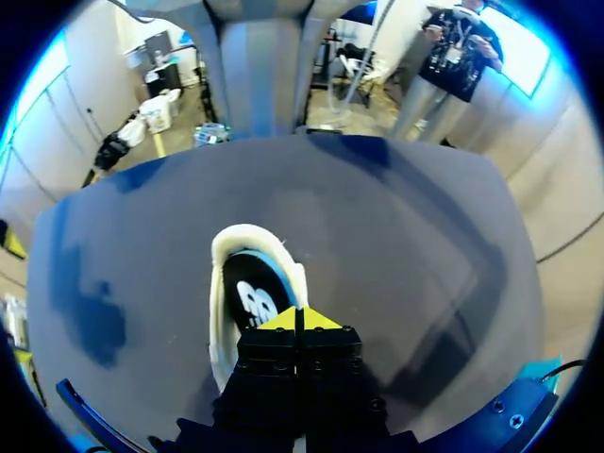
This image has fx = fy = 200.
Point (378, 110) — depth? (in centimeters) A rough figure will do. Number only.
181

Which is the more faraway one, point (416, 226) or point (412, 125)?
point (412, 125)

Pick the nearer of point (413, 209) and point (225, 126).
point (413, 209)

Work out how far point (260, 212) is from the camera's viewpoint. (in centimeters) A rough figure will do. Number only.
26

